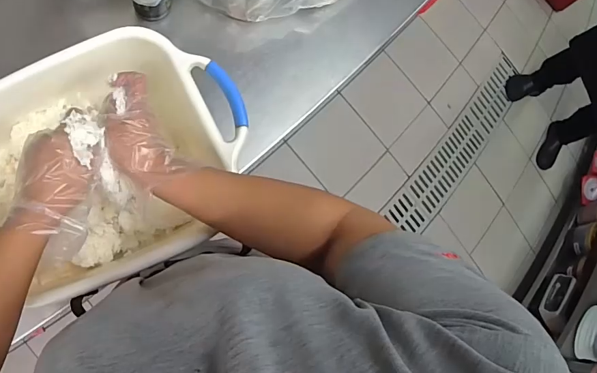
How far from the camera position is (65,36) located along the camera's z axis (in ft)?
2.437

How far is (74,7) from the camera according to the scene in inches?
27.66

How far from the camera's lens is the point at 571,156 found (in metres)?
1.878

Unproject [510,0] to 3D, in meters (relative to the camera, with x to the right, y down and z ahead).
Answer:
(1.306, -0.956, 2.060)

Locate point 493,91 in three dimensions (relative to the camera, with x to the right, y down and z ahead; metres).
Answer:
(0.988, -0.399, 1.883)

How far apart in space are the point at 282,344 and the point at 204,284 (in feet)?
0.272

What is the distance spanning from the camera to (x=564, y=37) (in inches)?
72.23

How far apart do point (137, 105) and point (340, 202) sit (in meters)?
0.250

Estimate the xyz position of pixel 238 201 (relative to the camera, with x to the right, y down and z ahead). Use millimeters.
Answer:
(-61, 15, 428)

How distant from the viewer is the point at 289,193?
1.391 ft

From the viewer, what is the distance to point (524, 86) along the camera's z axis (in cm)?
189.6

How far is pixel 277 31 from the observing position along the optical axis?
2.714 ft

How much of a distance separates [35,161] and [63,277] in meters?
0.218

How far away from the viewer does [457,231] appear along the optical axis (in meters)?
1.738

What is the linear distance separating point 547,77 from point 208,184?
199.7cm

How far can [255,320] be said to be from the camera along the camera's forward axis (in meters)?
0.263

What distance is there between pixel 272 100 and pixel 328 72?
0.130m
